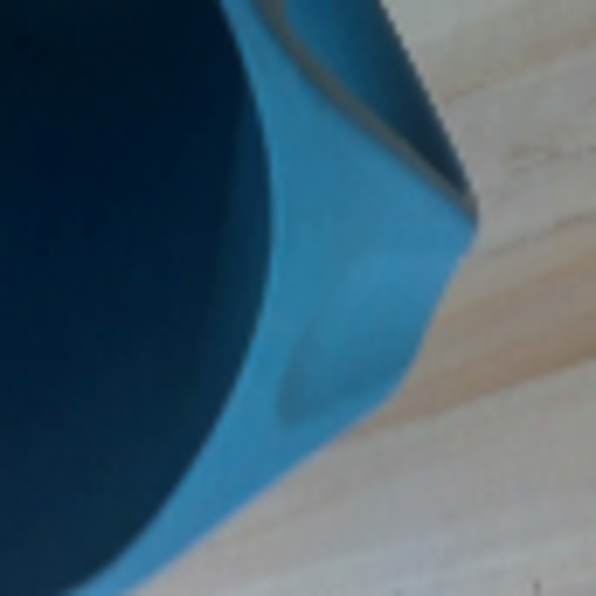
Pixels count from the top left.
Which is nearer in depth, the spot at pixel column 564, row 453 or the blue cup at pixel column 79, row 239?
Of the spot at pixel column 564, row 453 and the blue cup at pixel column 79, row 239, the lower depth value goes to the blue cup at pixel column 79, row 239.

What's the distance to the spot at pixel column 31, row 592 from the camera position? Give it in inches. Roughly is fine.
From where the picture was taken, the spot at pixel column 31, row 592 is about 4 inches away.

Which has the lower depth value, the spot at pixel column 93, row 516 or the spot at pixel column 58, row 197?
Of the two, the spot at pixel column 93, row 516 and the spot at pixel column 58, row 197, the one nearest the camera is the spot at pixel column 93, row 516.

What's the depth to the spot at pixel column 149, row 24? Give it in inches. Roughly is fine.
The distance between the lens and the spot at pixel column 149, row 24 is 7 inches.

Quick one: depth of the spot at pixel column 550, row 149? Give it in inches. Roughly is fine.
From the lens, the spot at pixel column 550, row 149 is about 8 inches away.

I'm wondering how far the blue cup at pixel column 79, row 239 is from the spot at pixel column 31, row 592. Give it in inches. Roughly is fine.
Taking depth into account, the spot at pixel column 31, row 592 and the blue cup at pixel column 79, row 239 are 2 inches apart.

